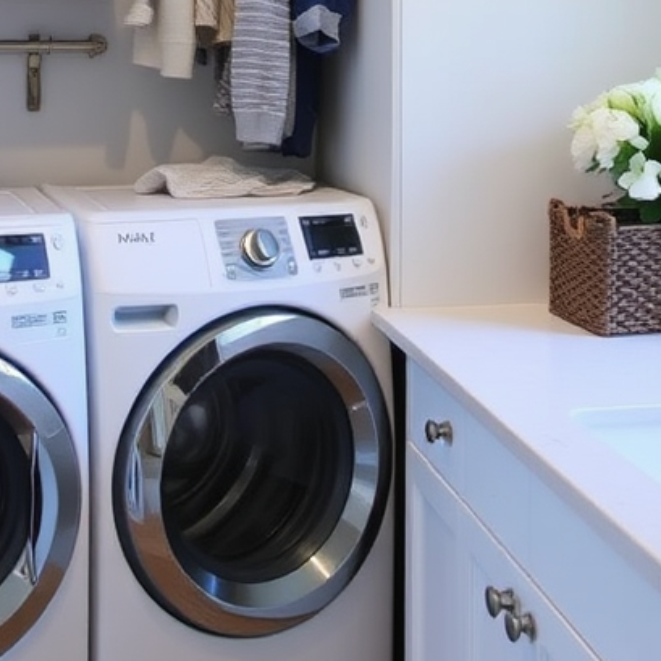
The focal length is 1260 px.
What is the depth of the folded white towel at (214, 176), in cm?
235.4
